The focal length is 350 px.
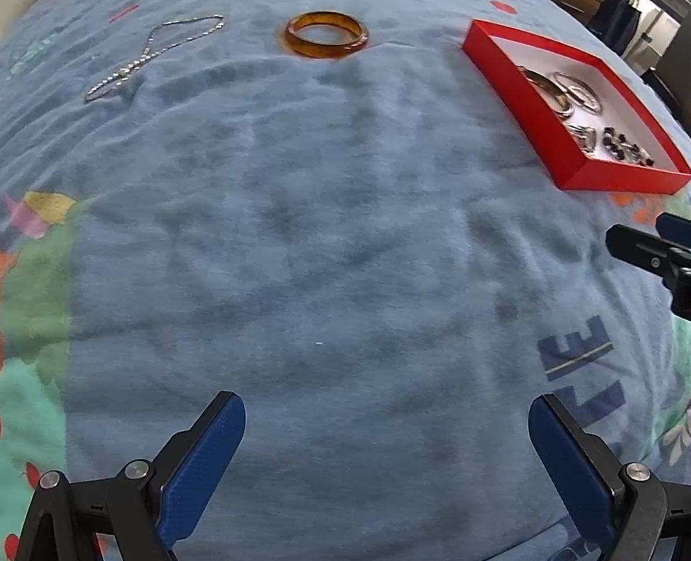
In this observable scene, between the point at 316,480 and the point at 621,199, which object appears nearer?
the point at 316,480

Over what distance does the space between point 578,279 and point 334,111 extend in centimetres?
19.8

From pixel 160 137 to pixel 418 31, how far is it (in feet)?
0.86

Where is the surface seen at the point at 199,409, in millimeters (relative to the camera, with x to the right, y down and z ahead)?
(-71, 59, 150)

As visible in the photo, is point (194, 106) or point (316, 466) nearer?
point (316, 466)

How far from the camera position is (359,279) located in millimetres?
181

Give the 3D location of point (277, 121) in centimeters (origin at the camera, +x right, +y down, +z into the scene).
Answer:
(-4.8, -10.6, 21.9)

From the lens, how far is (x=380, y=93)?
0.23m

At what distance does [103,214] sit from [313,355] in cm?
15.9

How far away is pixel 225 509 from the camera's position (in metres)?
0.13

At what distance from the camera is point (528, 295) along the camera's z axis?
18.4 cm

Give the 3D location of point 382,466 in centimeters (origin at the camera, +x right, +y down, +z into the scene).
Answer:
(1.5, 8.4, 14.5)

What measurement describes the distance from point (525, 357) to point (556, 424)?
0.10 metres

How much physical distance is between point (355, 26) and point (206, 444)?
1.120 feet

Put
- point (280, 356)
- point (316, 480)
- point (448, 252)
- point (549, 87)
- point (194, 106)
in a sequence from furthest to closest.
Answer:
point (549, 87) → point (194, 106) → point (448, 252) → point (280, 356) → point (316, 480)

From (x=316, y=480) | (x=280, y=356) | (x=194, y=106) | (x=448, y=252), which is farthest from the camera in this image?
(x=194, y=106)

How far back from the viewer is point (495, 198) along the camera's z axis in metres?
0.21

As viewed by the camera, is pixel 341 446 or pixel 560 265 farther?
pixel 560 265

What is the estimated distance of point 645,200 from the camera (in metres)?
0.23

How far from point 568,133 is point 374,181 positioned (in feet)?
0.47

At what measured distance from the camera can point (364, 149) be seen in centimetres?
21.2

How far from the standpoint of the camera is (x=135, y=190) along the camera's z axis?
0.19 m

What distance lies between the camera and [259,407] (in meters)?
0.15
